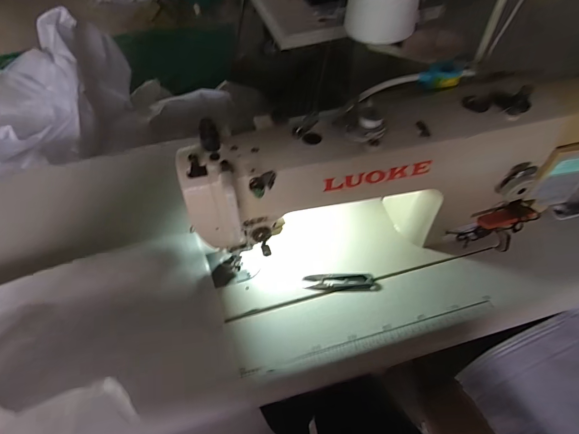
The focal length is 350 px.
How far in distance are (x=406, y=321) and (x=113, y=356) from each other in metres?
0.403

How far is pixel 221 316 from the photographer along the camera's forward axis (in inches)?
19.24

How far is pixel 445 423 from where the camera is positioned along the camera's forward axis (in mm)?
1033

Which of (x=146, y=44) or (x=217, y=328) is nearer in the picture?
(x=217, y=328)

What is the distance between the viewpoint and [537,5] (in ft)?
2.069

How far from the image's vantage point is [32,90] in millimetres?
1052

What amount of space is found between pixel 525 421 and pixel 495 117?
55.7 cm

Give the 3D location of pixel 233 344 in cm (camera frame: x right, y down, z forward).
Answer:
(-7.6, 17.2, 46.8)

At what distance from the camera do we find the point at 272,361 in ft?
1.486

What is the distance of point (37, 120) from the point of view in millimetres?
1022

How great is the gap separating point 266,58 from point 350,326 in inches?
83.98

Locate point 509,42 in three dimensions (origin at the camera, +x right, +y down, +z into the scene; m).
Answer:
(0.424, -0.337, 0.692)

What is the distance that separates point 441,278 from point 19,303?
0.598 meters

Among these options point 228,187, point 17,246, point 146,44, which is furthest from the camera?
point 146,44

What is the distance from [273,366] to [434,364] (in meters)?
0.748

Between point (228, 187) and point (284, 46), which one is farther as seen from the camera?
point (284, 46)

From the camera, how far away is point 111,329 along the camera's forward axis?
0.485 metres

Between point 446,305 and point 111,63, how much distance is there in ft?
4.728

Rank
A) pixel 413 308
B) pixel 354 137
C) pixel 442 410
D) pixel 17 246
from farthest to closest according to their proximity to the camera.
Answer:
pixel 442 410
pixel 17 246
pixel 413 308
pixel 354 137

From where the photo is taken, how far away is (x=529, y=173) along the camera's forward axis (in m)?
0.443

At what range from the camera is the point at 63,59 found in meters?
1.031

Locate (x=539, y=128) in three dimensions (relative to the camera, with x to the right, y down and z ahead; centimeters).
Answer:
(28.0, -10.0, 40.3)
